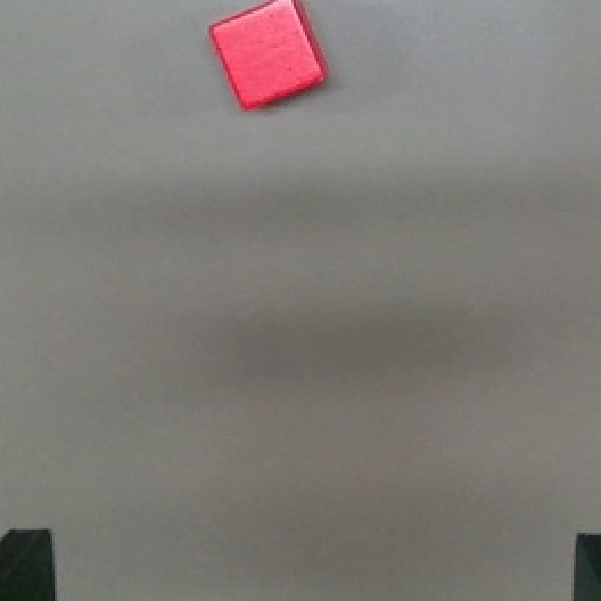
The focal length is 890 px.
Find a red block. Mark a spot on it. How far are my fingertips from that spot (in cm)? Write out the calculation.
Where the fingertips would meet: at (318, 552), depth: about 16.4 cm
Red block: at (267, 48), depth: about 47.5 cm
Forward = object depth - fingertip depth = 47.5 - 16.4 = 31.1 cm
Right of the fingertips: about -4.7 cm
Down from the fingertips: about -15.4 cm
Straight-line distance = sqrt(forward^2 + right^2 + down^2) = sqrt(31.1^2 + (-4.7)^2 + (-15.4)^2) = 35.0 cm
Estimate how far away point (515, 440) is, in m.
0.574
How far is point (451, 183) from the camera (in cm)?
53.7
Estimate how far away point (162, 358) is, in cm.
55.8
